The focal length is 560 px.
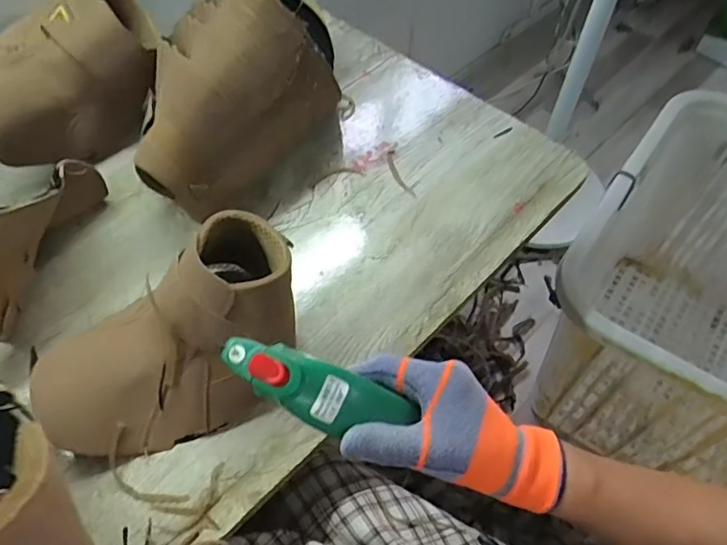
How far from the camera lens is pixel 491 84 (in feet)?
6.01

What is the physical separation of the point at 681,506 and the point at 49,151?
0.69m

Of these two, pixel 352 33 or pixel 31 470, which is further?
pixel 352 33

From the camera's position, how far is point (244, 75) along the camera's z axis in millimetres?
586

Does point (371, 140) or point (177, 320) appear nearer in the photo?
point (177, 320)

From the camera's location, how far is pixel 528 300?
121.4cm

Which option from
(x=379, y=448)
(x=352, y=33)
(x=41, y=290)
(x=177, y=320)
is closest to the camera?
(x=379, y=448)

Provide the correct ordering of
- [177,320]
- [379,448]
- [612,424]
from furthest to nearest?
1. [612,424]
2. [177,320]
3. [379,448]

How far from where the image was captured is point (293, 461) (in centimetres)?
48.9

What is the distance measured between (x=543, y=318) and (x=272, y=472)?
838 millimetres

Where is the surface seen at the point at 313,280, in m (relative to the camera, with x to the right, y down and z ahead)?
(-0.054, 0.009, 0.606)

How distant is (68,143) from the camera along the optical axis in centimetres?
65.9

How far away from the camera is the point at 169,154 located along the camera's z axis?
0.57m

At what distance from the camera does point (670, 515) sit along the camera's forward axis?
34.2 centimetres

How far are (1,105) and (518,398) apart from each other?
94.7cm

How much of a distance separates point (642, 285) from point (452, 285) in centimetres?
81.3

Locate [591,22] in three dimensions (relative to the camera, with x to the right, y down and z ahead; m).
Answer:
(0.434, -0.478, 1.074)

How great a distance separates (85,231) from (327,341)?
0.31 m

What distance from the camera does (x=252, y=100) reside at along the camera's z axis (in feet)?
1.96

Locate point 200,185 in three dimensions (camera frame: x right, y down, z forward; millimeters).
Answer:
(-169, -91, 584)

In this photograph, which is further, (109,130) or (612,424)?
(612,424)

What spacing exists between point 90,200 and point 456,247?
1.352ft

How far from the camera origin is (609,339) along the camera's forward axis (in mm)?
703
